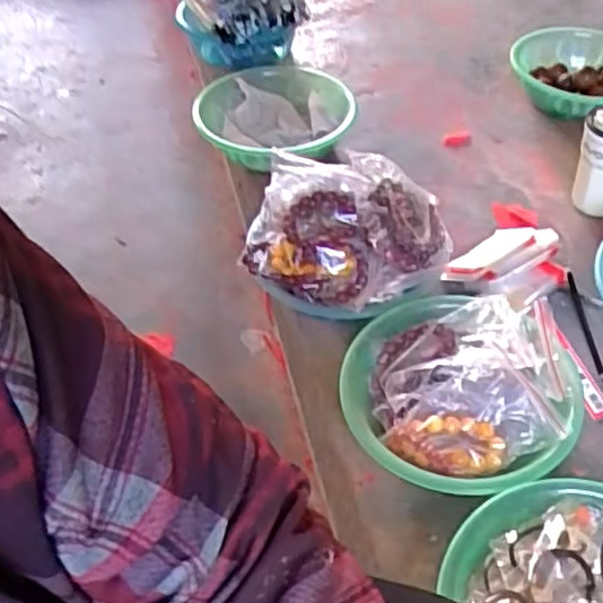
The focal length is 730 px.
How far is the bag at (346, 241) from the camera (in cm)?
84.4
